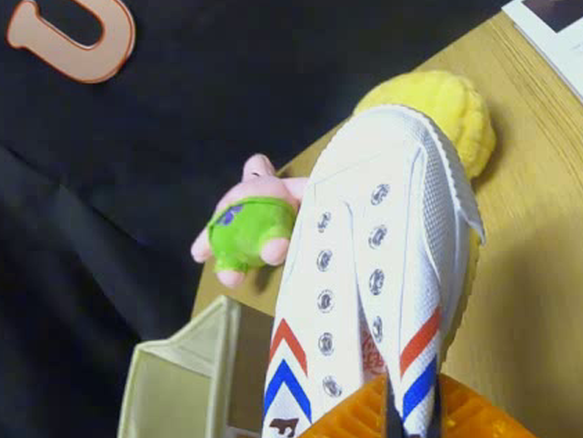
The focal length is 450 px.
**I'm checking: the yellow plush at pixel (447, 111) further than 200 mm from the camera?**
Yes.

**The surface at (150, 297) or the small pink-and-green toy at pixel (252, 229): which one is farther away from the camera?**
surface at (150, 297)

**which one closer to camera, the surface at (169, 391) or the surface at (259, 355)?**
surface at (259, 355)

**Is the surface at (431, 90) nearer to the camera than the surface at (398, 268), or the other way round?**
surface at (398, 268)

